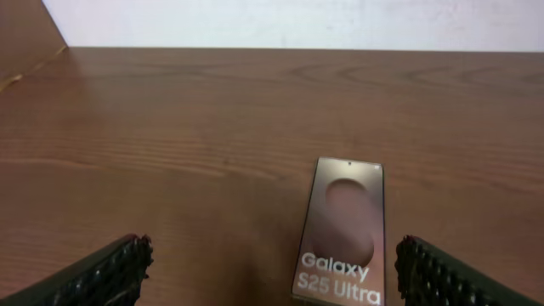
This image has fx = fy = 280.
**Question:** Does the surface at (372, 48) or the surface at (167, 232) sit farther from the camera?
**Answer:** surface at (372, 48)

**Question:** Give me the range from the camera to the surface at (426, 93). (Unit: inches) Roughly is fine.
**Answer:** 17

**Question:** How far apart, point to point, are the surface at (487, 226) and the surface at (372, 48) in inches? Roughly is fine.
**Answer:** 16

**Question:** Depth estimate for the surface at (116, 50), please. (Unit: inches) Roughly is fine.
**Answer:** 24

